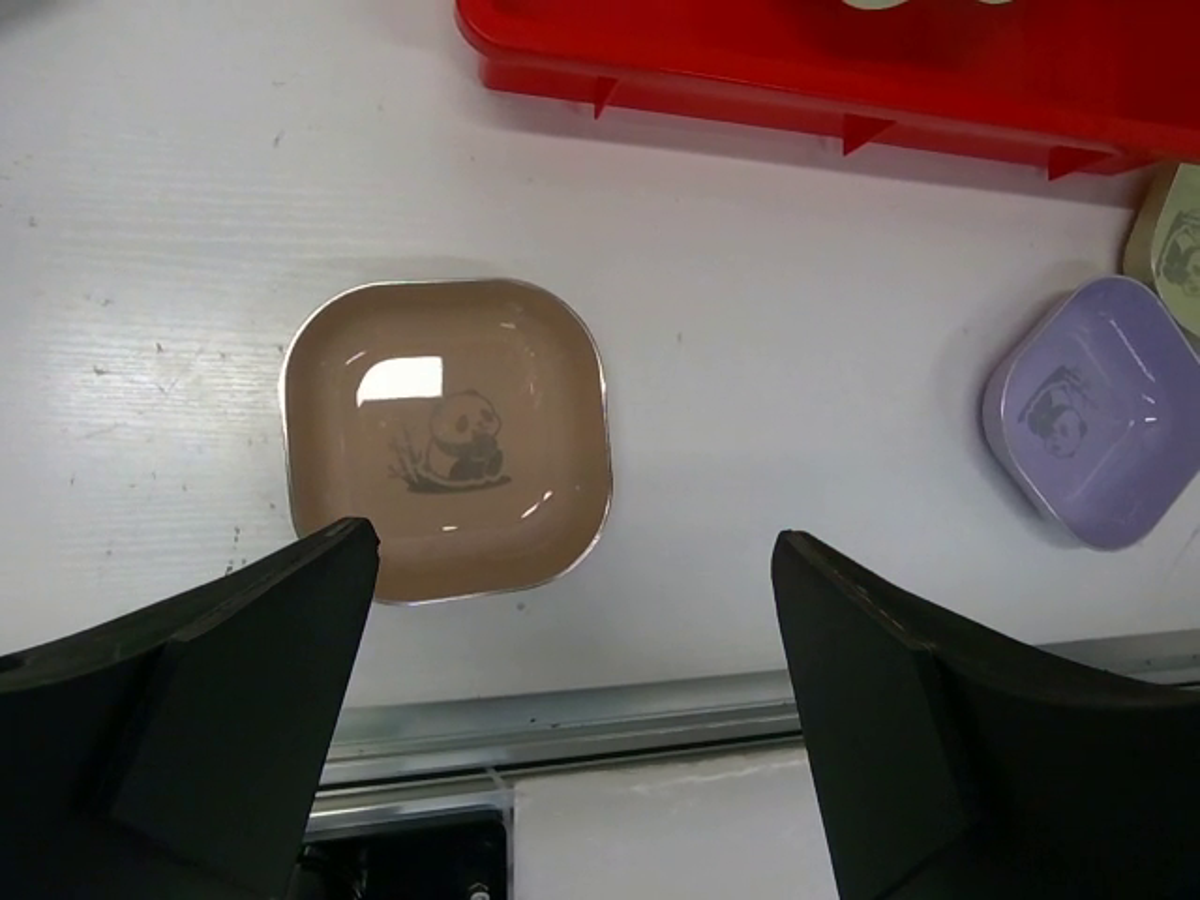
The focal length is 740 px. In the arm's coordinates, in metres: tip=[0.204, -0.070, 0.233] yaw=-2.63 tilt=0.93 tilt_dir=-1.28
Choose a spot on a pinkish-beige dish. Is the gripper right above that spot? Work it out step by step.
Pinkish-beige dish: pixel (447, 437)
Going straight down, the gripper lands at: (465, 498)
Gap right in the picture ≈ -0.010 m
Gap up in the picture ≈ 0.030 m
Picture right, in the arm's axes = (cos(yaw), sin(yaw)) = (cos(-2.63), sin(-2.63)) = (-0.872, -0.490)
Picture up, in the arm's axes = (-sin(yaw), cos(yaw)) = (0.490, -0.872)
Move = gap right * picture right + gap up * picture up = -0.010 * (-0.872, -0.490) + 0.030 * (0.490, -0.872) = (0.023, -0.021) m
New position = tip + move = (0.204, -0.070) + (0.023, -0.021) = (0.227, -0.091) m
Length of the move = sqrt(0.023^2 + (-0.021)^2) = 0.031 m
Lined up (within 0.02 m)? 0.031 >= 0.02, so no
